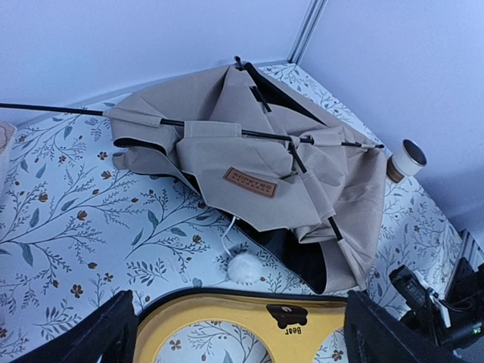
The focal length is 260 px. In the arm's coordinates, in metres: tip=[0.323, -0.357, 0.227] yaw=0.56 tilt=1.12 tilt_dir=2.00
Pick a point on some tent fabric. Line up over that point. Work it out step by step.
Tent fabric: at (249, 178)
Where the gripper would land: (191, 333)
Offset right in the image ≈ 0.052 m
Offset up in the image ≈ 0.183 m
Image right, in the arm's axes = (cos(yaw), sin(yaw)) = (cos(0.56), sin(0.56)) = (0.847, 0.531)
Image up, in the arm's axes = (-sin(yaw), cos(yaw)) = (-0.531, 0.847)
Move = offset right × image right + offset up × image up = 0.052 × (0.847, 0.531) + 0.183 × (-0.531, 0.847) = (-0.053, 0.183) m
New position = tip + move = (0.323, -0.357) + (-0.053, 0.183) = (0.270, -0.174) m
Distance to move = √((-0.053)² + 0.183²) = 0.191 m
Lined up to begin with (within 0.02 m)? 0.191 ≥ 0.02, so no
